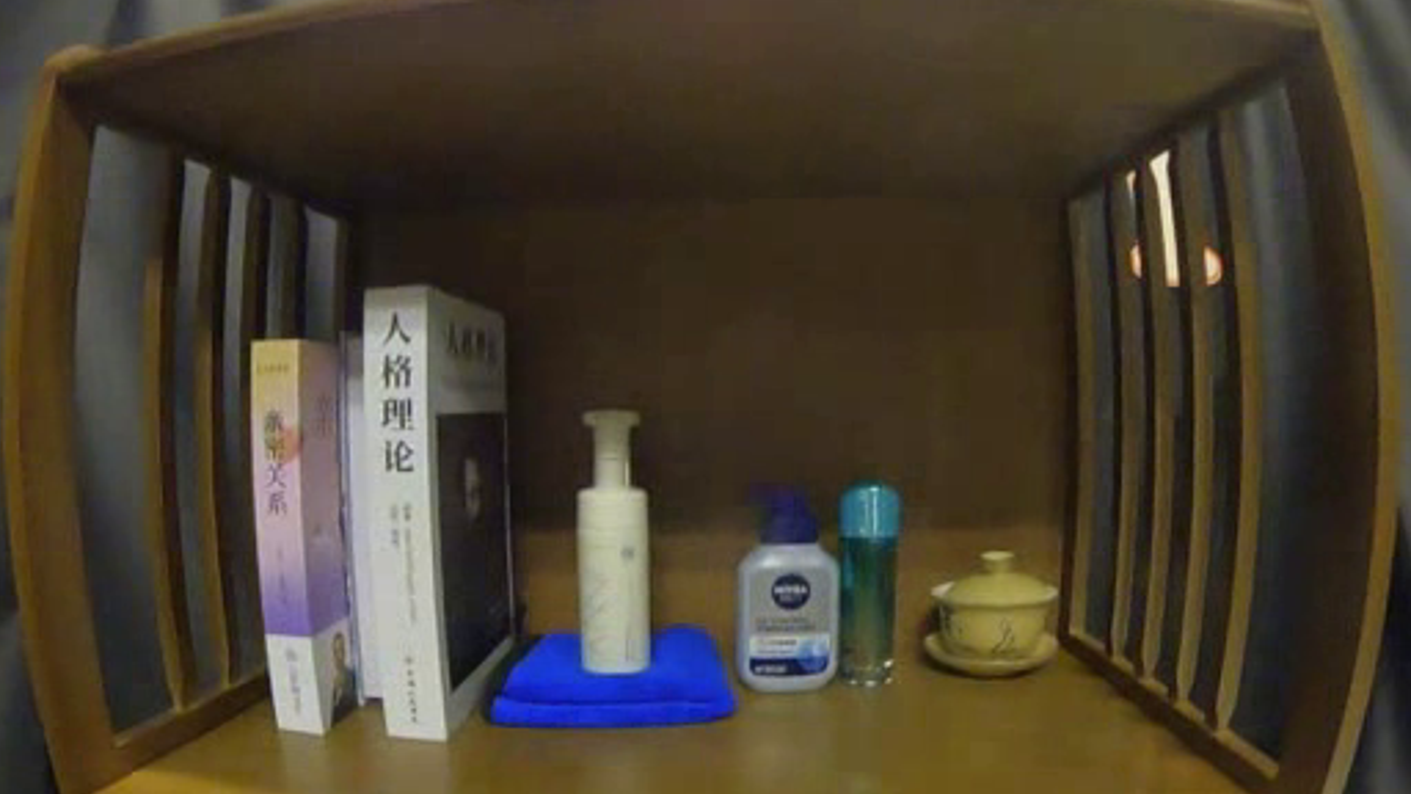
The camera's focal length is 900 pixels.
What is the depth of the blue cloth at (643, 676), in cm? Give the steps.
Physical size ~ 12.7 cm
Opposite edges: (501, 681), (727, 674)
Apparent size = sqrt((727 - 501)**2 + (681 - 674)**2) = 226 px
Distance from the camera = focal length * physical size / apparent size = 900 * 12.7 / 226 = 50.6 cm
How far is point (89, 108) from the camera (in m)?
0.32
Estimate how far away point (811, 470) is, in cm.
62.1
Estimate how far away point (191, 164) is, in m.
0.44
